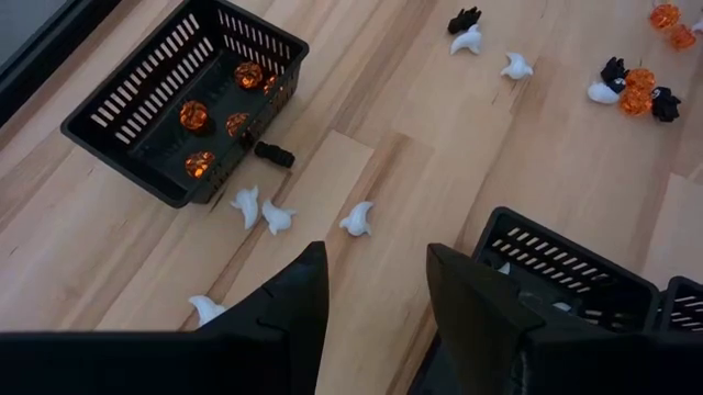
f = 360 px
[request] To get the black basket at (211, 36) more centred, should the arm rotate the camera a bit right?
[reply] No
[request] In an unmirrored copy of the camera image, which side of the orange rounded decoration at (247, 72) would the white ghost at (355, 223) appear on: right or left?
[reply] Right
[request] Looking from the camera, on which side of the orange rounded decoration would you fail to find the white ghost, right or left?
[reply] Left
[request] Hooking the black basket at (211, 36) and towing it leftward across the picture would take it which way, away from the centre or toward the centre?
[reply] Away from the centre
